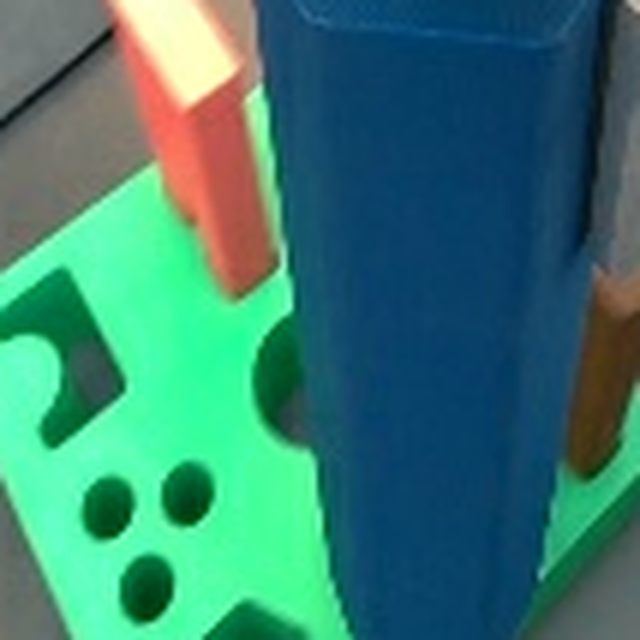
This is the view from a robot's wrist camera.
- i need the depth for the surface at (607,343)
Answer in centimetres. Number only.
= 30.9
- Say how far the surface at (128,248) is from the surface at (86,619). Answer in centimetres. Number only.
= 12.8
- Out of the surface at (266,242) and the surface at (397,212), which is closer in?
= surface at (397,212)
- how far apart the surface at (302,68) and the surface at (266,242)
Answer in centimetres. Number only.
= 30.7
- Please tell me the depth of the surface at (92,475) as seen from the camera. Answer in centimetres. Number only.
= 40.0
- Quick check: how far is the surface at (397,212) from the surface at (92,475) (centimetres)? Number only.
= 30.8
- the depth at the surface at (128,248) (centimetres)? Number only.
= 44.2
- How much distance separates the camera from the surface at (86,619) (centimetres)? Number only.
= 37.7
